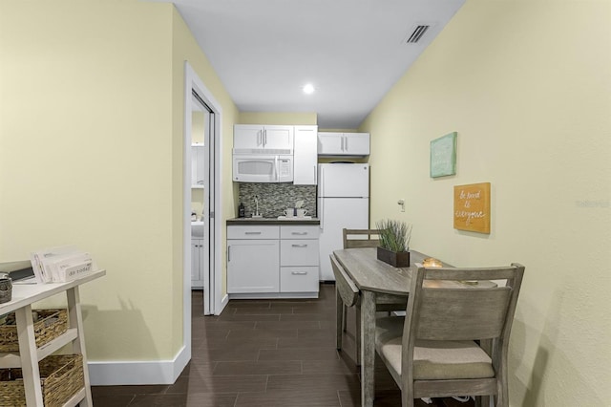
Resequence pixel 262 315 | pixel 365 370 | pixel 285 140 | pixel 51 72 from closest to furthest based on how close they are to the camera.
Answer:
pixel 365 370 < pixel 51 72 < pixel 262 315 < pixel 285 140

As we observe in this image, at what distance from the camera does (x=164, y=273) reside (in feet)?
6.62

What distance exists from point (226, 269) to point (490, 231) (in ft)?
9.09

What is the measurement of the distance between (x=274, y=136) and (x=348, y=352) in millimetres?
2774

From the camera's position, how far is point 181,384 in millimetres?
2012

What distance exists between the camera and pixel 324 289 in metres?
4.21

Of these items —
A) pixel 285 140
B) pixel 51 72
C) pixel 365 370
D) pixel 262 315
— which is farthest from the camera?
pixel 285 140

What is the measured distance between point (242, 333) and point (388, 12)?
2.74m

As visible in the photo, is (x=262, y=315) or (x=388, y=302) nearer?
(x=388, y=302)

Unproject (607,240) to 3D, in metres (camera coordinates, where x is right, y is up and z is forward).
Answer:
(1.06, -0.13, 1.11)

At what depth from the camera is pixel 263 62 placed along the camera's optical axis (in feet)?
9.45

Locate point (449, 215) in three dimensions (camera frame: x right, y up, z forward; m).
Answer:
(1.01, -0.08, 2.23)

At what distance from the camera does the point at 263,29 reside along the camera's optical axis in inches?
92.2

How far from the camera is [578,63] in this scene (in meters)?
1.22

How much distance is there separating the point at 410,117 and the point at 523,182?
1599mm

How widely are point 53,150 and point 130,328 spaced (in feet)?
3.96

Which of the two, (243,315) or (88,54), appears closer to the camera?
(88,54)

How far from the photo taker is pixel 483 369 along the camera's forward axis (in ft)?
4.33

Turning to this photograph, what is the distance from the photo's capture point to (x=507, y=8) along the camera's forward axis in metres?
1.63

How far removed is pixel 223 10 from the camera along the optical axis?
2.12 m

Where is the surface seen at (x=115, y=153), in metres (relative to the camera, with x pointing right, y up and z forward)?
(-1.20, 0.32, 2.00)

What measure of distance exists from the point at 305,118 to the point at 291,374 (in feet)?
10.7

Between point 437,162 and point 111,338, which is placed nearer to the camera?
point 111,338
